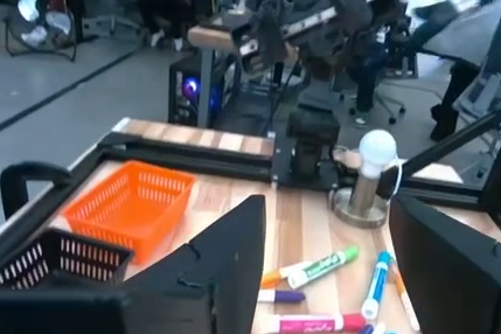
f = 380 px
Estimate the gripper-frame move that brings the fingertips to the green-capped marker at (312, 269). 0.9cm to the right; 25.9cm down; 31.1cm forward
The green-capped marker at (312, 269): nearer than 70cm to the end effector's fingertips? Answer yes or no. Yes
